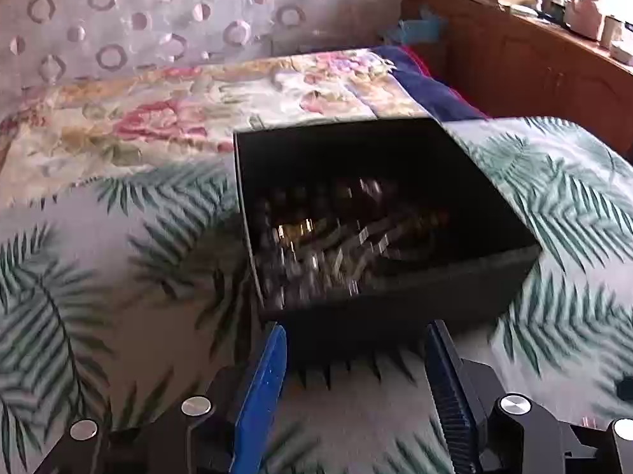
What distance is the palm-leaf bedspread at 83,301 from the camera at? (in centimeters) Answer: roughly 18.5 cm
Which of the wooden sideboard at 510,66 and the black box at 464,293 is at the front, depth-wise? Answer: the black box
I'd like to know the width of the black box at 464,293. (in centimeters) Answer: roughly 13.5 cm
